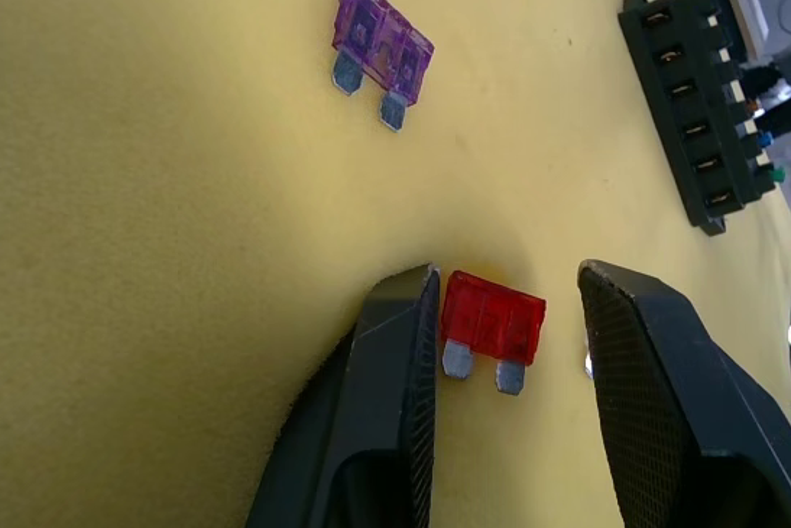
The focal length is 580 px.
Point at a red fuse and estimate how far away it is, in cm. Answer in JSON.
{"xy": [492, 316], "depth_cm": 9.9}
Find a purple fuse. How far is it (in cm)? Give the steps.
Position in the image: (381, 36)
Edge pixels: (335, 18), (419, 96)
Span in the image = sqrt((419 - 335)^2 + (96 - 18)^2) = 115 px
Real span: about 2.0 cm
Depth = focal length * real span / span in the image = 580 * 2.0 / 115 = 10.1 cm
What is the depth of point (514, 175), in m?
0.130
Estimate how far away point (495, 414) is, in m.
0.101
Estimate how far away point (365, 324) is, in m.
0.076
